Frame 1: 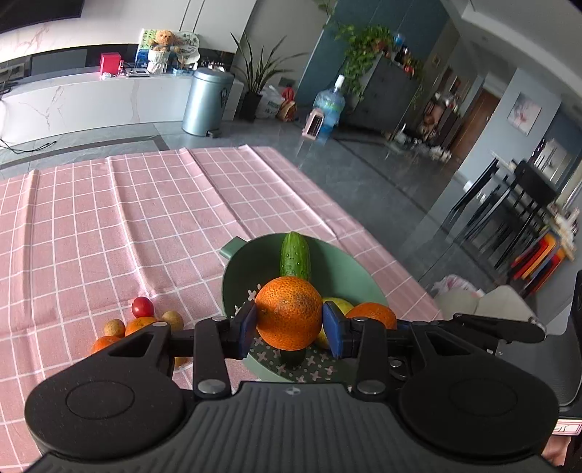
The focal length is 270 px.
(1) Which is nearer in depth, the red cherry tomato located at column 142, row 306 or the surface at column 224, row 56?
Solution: red cherry tomato located at column 142, row 306
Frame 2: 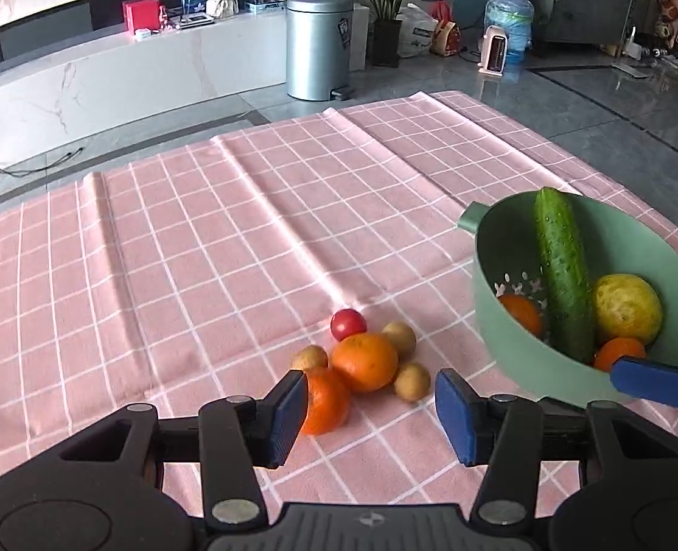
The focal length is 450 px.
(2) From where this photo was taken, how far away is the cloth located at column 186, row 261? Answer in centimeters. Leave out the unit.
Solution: 39.7
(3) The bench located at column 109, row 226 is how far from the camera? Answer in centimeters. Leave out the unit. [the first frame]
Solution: 33.2
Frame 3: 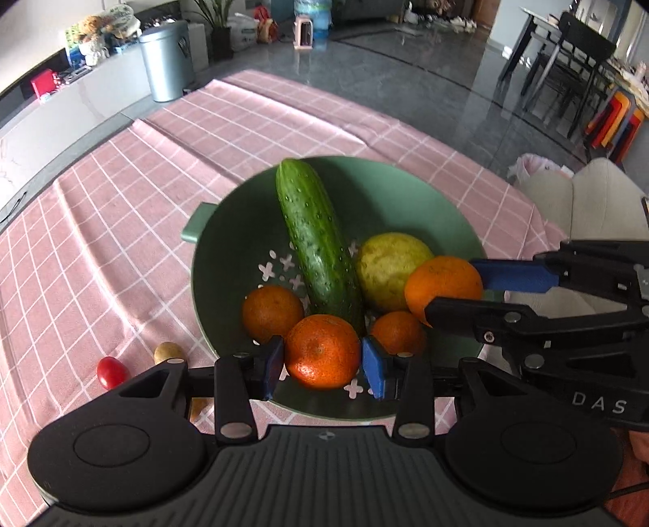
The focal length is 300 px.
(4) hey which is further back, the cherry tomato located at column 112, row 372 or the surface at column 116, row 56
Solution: surface at column 116, row 56
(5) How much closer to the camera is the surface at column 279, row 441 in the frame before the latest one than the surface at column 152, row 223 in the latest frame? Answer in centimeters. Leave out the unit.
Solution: 18.4
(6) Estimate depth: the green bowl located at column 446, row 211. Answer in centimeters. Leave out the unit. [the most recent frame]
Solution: 22.0
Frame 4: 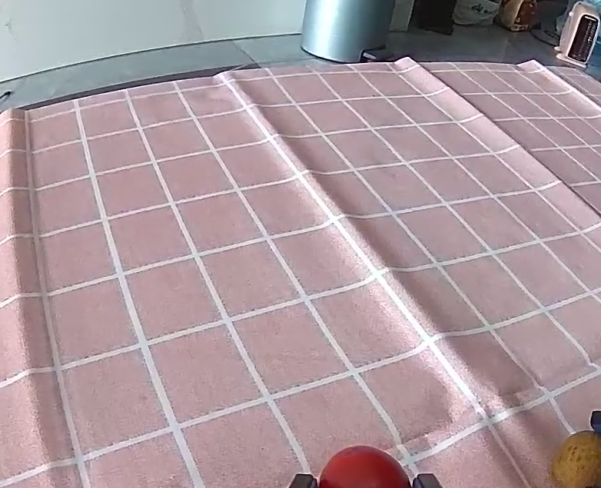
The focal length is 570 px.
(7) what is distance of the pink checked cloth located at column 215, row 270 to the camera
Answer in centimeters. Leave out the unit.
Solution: 27.6
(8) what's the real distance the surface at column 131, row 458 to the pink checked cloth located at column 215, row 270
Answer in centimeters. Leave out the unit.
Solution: 10.6
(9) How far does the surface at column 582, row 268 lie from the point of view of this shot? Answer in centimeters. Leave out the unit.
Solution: 30.8
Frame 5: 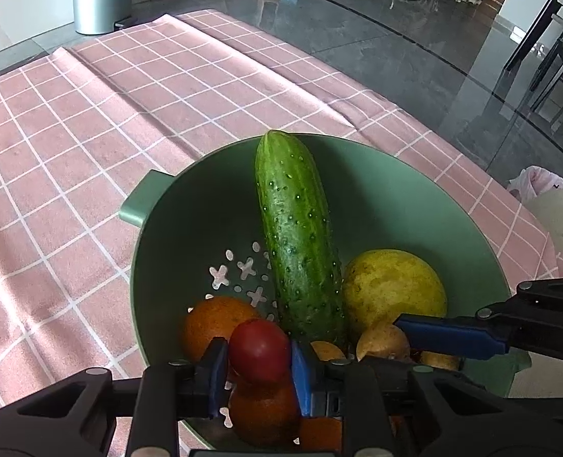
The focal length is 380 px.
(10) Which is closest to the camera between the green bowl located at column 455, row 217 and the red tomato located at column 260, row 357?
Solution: red tomato
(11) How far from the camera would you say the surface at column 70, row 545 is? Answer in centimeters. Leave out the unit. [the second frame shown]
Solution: 4.7
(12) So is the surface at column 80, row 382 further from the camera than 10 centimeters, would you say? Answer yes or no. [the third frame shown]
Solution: yes
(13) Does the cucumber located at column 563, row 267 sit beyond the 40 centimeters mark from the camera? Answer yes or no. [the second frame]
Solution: no
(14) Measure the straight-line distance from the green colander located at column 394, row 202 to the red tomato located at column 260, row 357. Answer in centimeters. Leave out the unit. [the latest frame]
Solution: 14.5
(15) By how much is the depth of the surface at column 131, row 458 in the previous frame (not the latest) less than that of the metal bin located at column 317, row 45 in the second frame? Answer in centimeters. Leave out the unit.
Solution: 130.7
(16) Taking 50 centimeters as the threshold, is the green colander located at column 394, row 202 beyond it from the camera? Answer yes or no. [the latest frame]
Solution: no
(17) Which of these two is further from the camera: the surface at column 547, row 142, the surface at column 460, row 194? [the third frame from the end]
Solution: surface at column 547, row 142
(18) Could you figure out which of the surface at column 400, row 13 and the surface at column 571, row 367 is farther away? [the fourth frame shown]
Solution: surface at column 400, row 13
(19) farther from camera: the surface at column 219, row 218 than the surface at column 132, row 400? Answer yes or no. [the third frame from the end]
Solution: yes
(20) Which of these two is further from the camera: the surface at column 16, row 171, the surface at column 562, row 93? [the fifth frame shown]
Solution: surface at column 562, row 93
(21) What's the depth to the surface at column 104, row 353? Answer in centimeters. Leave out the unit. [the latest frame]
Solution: 19.6
